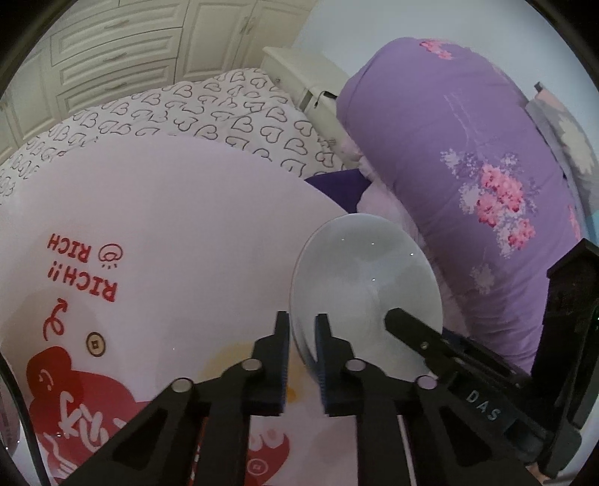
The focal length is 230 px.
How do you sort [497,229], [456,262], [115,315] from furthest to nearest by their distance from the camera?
[456,262] > [497,229] > [115,315]

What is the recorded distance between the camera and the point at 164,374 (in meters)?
0.098

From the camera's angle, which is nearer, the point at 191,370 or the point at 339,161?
the point at 191,370

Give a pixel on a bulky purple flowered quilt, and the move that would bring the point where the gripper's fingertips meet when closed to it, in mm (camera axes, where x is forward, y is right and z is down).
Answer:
(449, 150), offset (87, 180, -168)

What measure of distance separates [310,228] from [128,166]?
0.473 ft

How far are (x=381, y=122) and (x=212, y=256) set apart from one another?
0.294 meters

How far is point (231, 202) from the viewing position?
0.491 ft

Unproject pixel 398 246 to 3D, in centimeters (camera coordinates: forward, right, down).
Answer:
(14.7, 6.5, -0.9)

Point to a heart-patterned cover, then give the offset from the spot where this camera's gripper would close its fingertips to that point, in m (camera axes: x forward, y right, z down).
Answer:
[187,108], offset (0.534, -0.418, -0.600)

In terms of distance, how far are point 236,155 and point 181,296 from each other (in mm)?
112

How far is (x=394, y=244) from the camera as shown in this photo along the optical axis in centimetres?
14.6

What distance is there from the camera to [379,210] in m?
0.362

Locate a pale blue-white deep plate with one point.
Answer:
[359, 269]

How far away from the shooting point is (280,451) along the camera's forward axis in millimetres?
104

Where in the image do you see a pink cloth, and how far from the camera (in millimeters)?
(169, 224), 127 millimeters

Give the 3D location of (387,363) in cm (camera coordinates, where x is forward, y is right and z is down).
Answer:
(13.6, 5.7, 6.7)

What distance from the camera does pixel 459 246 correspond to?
0.257 meters

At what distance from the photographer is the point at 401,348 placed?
0.461 ft

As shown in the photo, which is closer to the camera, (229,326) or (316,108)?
(229,326)

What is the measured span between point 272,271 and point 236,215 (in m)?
0.044

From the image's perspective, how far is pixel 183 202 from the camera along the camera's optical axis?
0.136m
